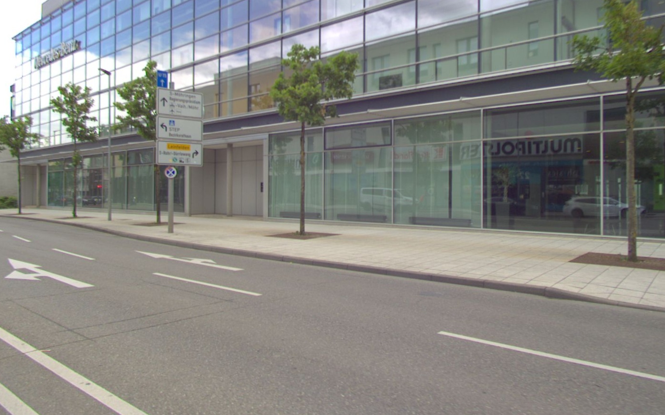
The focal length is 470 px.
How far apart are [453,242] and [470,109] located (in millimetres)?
4931

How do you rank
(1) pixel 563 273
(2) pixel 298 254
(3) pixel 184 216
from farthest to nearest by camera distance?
(3) pixel 184 216, (2) pixel 298 254, (1) pixel 563 273

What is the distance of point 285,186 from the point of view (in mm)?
22988

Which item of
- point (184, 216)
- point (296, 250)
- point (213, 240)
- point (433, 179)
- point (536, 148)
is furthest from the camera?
point (536, 148)

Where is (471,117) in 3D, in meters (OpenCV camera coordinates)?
(4.98, -3.15, 16.97)

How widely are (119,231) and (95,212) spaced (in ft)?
55.6

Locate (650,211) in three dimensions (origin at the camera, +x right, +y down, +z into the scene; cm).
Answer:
(880, 11, 1336)

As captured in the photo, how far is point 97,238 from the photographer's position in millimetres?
18385

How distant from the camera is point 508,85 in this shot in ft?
51.3

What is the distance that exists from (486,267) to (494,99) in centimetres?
661

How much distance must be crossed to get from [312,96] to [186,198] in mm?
15229

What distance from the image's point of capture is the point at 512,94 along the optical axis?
1390 centimetres

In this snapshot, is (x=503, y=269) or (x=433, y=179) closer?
(x=503, y=269)

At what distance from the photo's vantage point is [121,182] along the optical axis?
32.7 meters

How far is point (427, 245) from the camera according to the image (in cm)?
1373

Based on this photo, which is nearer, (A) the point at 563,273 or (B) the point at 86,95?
(A) the point at 563,273

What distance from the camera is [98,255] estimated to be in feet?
41.1

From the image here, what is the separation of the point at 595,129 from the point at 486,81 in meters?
3.90

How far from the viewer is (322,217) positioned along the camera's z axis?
2080cm

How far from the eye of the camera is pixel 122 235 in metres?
18.3

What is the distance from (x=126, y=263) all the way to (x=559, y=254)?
33.4 ft

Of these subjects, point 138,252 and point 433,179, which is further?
point 433,179

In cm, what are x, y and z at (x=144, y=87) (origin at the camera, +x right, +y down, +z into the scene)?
(-847, -523, 2084)
